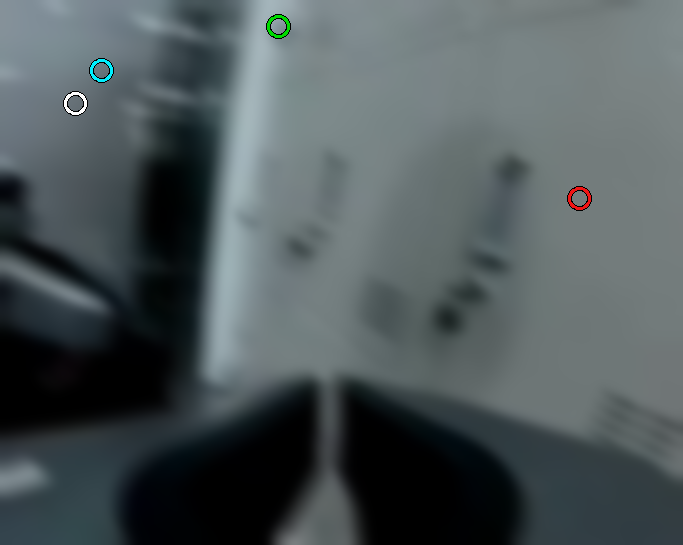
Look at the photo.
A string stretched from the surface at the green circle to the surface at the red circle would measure 76 cm.
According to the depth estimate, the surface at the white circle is 63 cm from the camera.
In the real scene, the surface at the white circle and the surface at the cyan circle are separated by 11 cm, point to point.
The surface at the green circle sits 63 cm from the camera.
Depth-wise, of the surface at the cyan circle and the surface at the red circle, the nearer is the surface at the red circle.
